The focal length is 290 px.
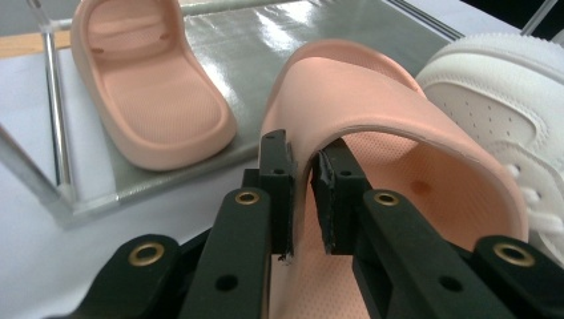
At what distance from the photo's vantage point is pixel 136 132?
194mm

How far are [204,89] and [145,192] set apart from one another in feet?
0.294

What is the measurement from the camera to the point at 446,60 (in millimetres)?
188

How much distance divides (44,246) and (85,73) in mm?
141

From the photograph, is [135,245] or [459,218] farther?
[459,218]

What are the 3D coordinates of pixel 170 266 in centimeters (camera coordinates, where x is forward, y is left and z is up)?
(5.7, 2.2, -2.1)

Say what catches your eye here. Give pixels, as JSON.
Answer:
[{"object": "pink slide sandal", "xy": [373, 113]}]

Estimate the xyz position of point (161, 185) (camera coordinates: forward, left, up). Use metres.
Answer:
(0.202, 0.085, -0.018)

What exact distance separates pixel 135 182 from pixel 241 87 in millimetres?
137

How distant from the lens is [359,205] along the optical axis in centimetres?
7.7

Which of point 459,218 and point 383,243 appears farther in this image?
point 459,218

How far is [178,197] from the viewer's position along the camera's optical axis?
0.203 metres

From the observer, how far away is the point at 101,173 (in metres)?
0.209

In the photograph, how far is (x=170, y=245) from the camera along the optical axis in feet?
0.206

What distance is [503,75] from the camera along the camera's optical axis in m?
0.162

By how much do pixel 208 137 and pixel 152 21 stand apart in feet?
0.561

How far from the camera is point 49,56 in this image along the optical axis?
286mm
